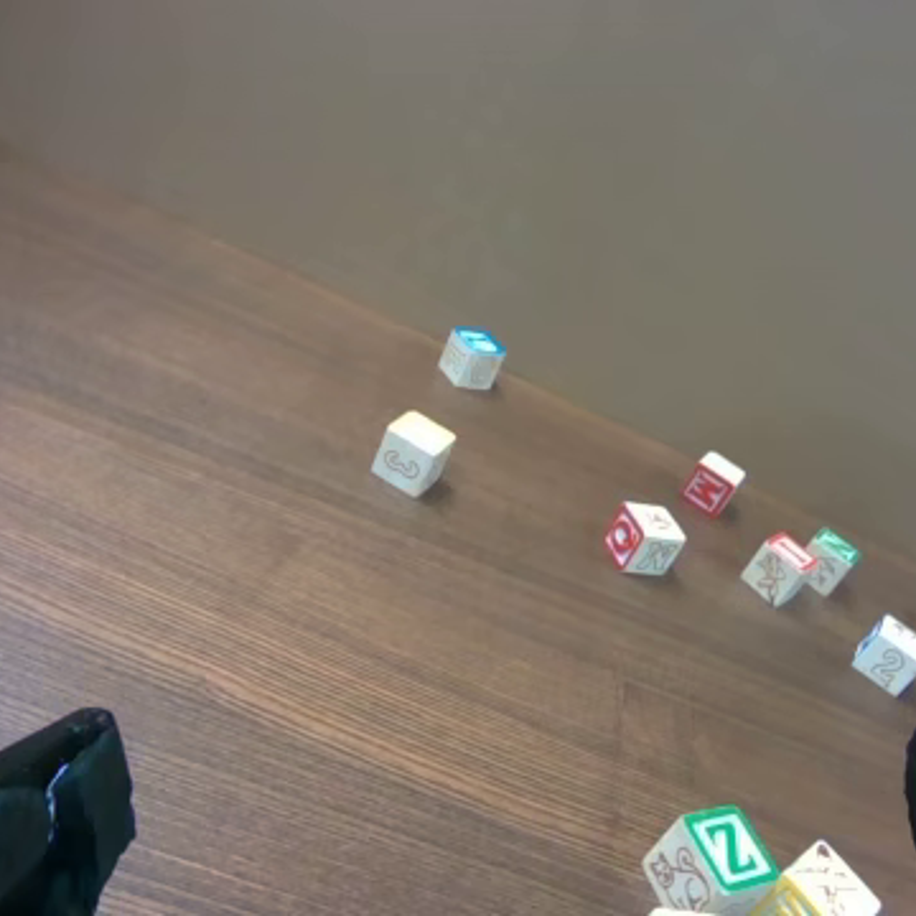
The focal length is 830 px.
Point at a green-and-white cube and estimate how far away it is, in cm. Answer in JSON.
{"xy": [711, 863], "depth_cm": 28.2}
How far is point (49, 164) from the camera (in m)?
0.596
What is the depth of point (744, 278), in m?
0.582
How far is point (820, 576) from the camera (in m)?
0.544
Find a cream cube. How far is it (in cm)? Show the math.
Position in the image: (416, 446)
Opposite edges: (395, 488), (429, 420)
Span in pixels = sqrt((429 - 395)**2 + (488 - 420)**2) = 76 px
True span ~ 4.1 cm
Distance from the camera = focal length * true span / span in pixels = 830 * 4.1 / 76 = 44.8 cm
